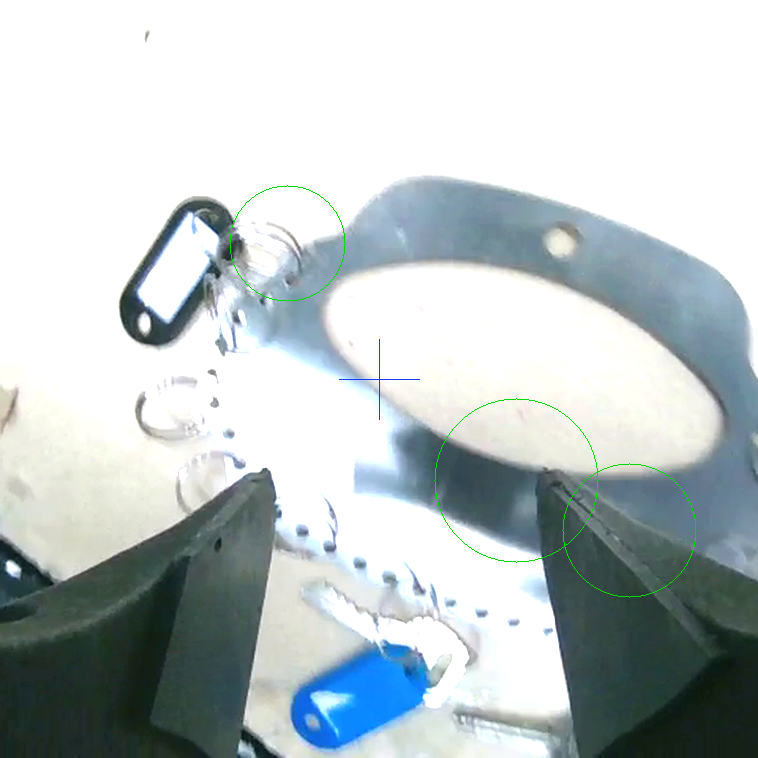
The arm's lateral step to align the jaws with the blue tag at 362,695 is 14 mm left.
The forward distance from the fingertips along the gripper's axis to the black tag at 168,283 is 84 mm.
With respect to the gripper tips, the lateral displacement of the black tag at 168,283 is 73 mm left.
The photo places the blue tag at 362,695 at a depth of 205 mm.
